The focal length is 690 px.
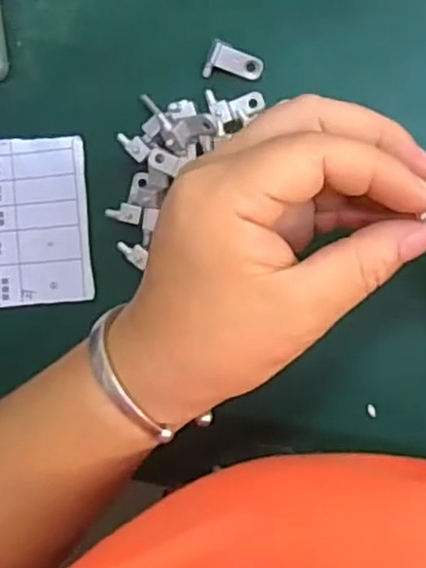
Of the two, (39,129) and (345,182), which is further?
(39,129)

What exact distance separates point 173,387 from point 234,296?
0.126ft

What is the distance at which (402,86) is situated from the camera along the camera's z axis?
287mm

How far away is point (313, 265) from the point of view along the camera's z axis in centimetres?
21.6

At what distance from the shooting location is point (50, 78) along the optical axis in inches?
12.69

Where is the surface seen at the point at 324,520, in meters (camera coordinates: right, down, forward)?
(0.033, 0.068, 0.207)

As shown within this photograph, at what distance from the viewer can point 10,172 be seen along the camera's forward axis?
33.3 centimetres

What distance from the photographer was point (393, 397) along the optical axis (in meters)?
0.302

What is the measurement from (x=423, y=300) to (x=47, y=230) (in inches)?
6.92

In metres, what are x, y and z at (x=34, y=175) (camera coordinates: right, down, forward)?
(-0.083, -0.052, 0.331)

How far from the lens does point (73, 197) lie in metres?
0.325

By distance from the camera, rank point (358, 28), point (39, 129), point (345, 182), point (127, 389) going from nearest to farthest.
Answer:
point (345, 182) → point (127, 389) → point (358, 28) → point (39, 129)

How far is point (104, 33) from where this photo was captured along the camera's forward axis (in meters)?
0.315

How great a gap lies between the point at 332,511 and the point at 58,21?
9.65 inches

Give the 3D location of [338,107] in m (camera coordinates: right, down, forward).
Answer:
(0.042, -0.058, 0.221)

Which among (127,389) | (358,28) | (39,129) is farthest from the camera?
(39,129)

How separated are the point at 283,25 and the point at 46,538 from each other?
224mm

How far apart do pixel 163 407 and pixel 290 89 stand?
5.85 inches

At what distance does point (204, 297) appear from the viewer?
21.2 cm

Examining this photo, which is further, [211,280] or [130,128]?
[130,128]

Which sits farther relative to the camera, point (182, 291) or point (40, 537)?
point (40, 537)

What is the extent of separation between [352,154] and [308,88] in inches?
3.99

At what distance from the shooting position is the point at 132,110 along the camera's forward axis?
0.311 meters
